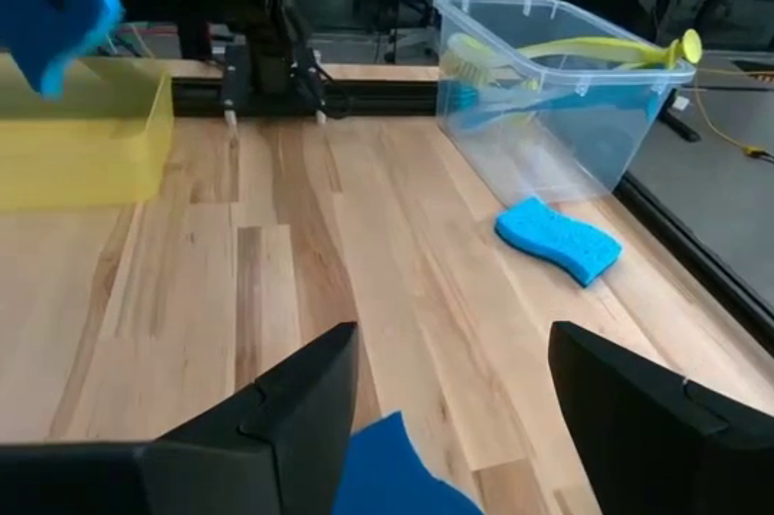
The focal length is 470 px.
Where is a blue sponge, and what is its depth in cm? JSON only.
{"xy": [560, 239], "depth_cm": 42.9}
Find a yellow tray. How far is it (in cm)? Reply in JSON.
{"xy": [71, 151], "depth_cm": 37.5}
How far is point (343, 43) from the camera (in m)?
3.078
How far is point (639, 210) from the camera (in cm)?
50.1
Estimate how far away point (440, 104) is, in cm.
59.0
